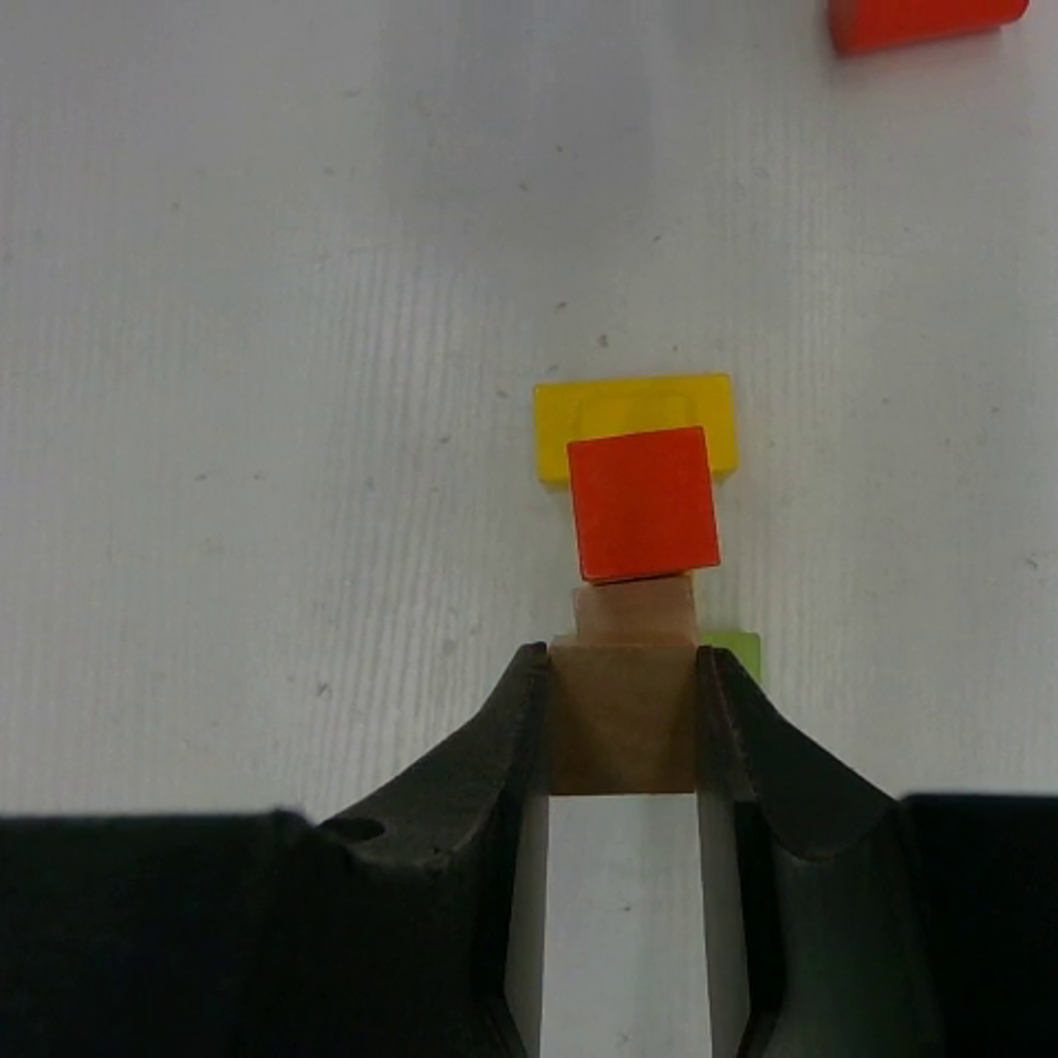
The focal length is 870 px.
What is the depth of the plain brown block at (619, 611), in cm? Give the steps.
Physical span ~ 2.1 cm
Endpoints: (574, 611), (695, 611)
Span in the image = 695 - 574 = 121 px
Distance from the camera = focal length * physical span / span in the image = 870 * 2.1 / 121 = 15.1 cm
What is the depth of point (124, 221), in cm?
23.9
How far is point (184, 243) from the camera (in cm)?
23.8
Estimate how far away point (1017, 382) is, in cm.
23.7
